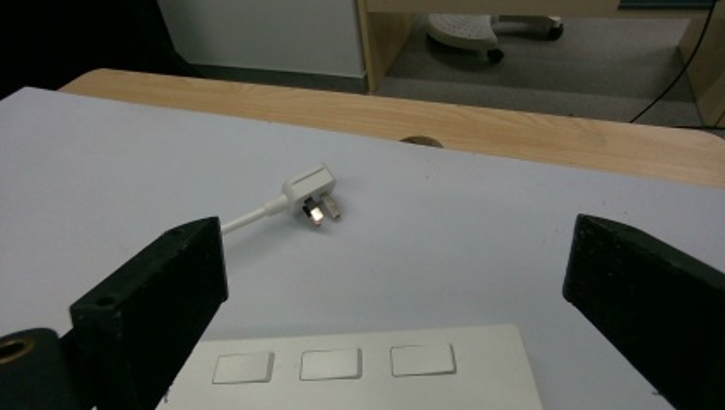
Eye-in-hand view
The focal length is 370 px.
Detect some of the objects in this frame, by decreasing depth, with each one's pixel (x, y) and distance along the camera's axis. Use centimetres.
1. white office chair base: [476, 33], 161.9 cm
2. white power plug: [305, 192], 25.6 cm
3. white power strip: [484, 366], 17.1 cm

